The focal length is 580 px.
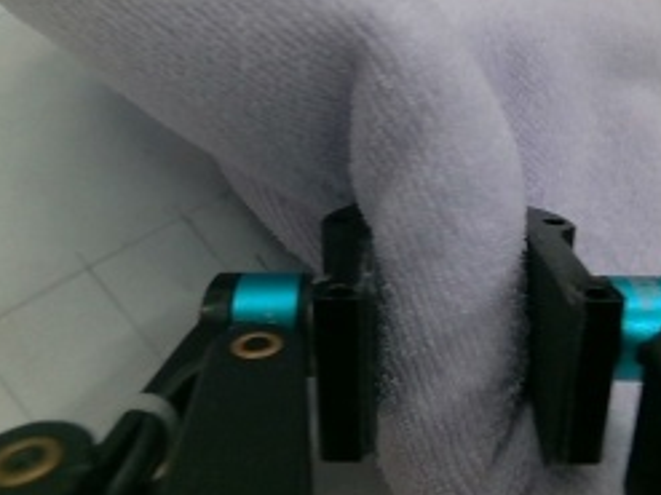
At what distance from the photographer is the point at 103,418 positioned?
0.313ft

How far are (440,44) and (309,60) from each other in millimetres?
18

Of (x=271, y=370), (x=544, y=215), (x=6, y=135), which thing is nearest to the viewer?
(x=271, y=370)

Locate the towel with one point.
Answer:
(622, 108)

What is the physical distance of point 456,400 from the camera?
3.06 inches

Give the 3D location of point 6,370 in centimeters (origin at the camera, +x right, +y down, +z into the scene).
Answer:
(-5.0, 1.9, 9.5)

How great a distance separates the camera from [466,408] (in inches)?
3.07

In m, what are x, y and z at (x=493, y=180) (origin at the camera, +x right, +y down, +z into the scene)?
(0.023, -0.009, 0.079)

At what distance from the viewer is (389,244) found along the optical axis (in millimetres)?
79

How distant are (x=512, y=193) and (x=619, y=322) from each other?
24 millimetres

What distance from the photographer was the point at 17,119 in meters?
0.116

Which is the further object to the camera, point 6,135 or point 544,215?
point 6,135

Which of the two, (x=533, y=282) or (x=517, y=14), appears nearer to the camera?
(x=533, y=282)

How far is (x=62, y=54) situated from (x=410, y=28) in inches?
3.33

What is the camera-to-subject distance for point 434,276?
77 mm

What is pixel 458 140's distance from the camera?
0.253 feet

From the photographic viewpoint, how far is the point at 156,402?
0.067 m
